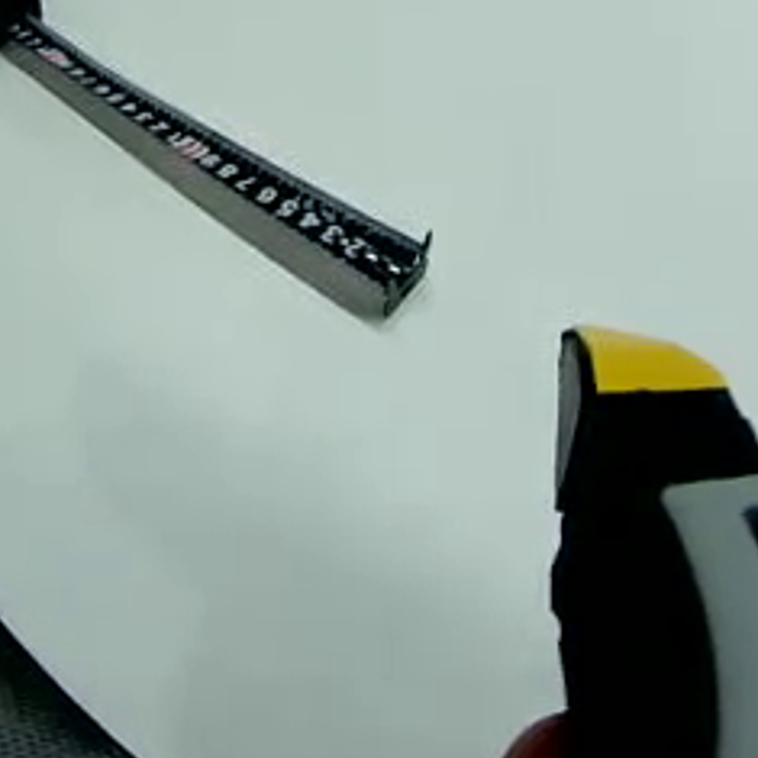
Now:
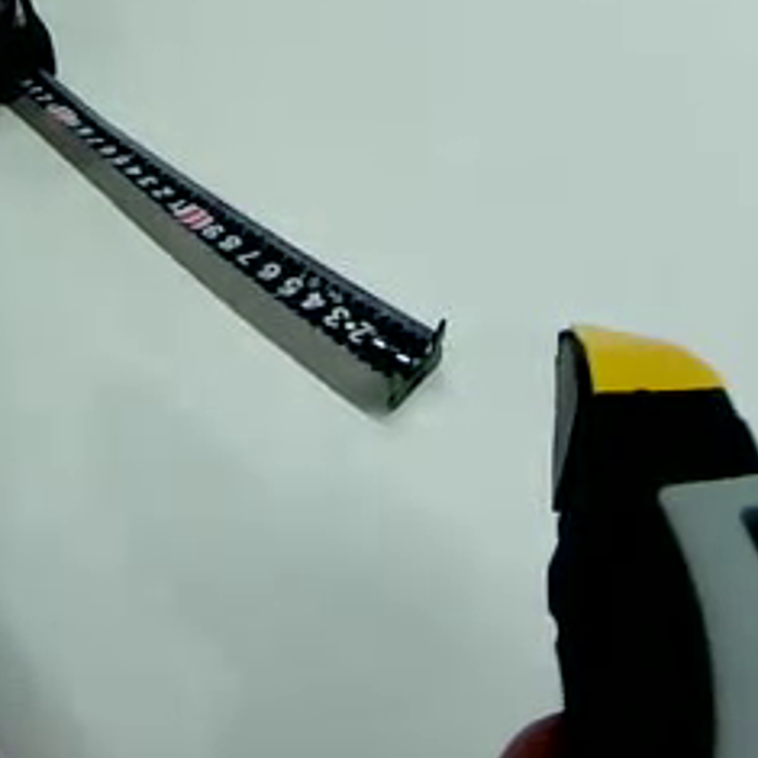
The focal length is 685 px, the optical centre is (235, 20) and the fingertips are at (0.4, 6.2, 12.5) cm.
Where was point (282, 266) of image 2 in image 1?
[278, 190]
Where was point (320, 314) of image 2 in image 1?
[317, 231]
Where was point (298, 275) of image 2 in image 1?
[293, 198]
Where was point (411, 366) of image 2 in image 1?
[402, 275]
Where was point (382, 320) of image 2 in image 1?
[373, 236]
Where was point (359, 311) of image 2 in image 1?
[352, 228]
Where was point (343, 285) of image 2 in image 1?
[336, 205]
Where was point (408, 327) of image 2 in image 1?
[397, 241]
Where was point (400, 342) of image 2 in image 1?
[391, 254]
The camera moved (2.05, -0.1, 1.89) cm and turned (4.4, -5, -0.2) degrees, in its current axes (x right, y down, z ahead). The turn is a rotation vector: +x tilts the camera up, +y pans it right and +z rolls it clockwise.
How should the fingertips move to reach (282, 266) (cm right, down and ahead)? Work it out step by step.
Same point in image 1: (278, 190)
Lens distortion: small
With the camera's turn undone = (278, 190) rotated by (-4.4, 5, 0.2) degrees = (339, 249)
Disparity in x = 339 - 282 = 57 px
Pixels from centre = 339 - 235 = 104 px
Depth = (focal length * move right - pixels from centre * move ahead) / disparity = (685 * 2.05 - 104 * 1.89) / 57 = (1404.25 - 196.56) / 57 = 1207.69 / 57 = 21.2 cm
Right of the camera ~ 1.5 cm
Down from the camera ~ 7.9 cm
From the fingertips = (right, down, depth) - fingertips = (1.5, 7.9, 21.2) - (0.4, 6.2, 12.5) = (1.1, 1.7, 8.7) cm
Would closing now pinch that exact spot? no
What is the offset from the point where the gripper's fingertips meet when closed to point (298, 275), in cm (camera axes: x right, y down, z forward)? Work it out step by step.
Same point in image 1: (293, 198)
Lens distortion: small
With the camera's turn undone = (293, 198) rotated by (-4.4, 5, 0.2) degrees = (355, 258)
Disparity in x = 355 - 298 = 57 px
Pixels from centre = 355 - 235 = 120 px
Depth = (focal length * move right - pixels from centre * move ahead) / disparity = (685 * 2.05 - 120 * 1.89) / 57 = (1404.25 - 226.8) / 57 = 1177.45 / 57 = 20.7 cm
Right of the camera ~ 2.0 cm
Down from the camera ~ 8.2 cm
From the fingertips = (right, down, depth) - fingertips = (2.0, 8.2, 20.7) - (0.4, 6.2, 12.5) = (1.6, 2.0, 8.2) cm
Would closing now pinch that exact spot? no
